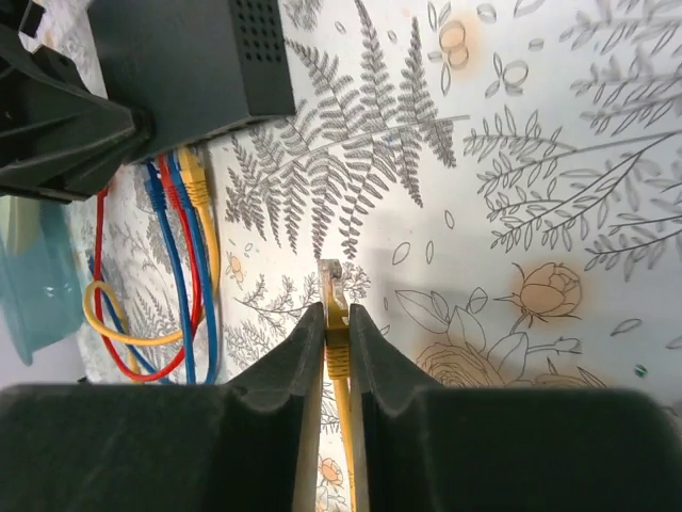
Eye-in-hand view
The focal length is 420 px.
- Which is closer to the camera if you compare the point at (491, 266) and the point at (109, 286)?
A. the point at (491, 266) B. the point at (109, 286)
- A. the point at (491, 266)
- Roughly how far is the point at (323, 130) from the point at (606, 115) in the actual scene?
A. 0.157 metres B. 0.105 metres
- B. 0.105 metres
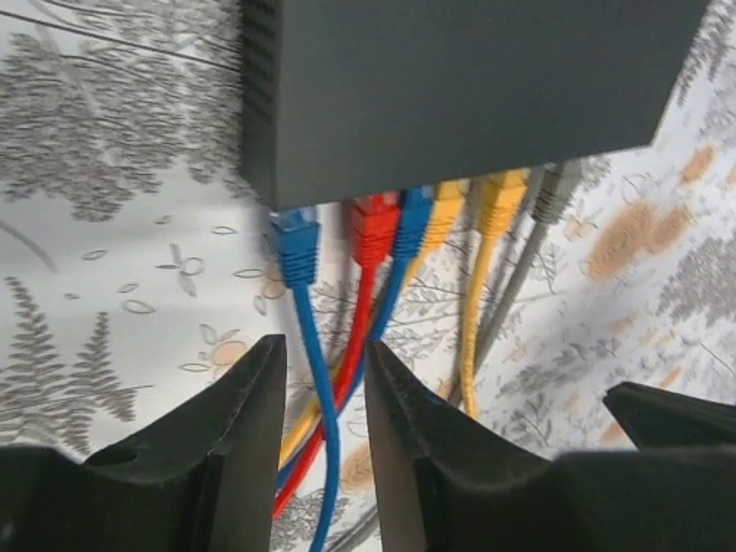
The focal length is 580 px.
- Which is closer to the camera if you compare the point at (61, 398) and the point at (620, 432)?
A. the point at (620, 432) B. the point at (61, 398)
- B. the point at (61, 398)
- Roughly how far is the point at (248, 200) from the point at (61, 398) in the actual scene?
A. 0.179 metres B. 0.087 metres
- B. 0.087 metres
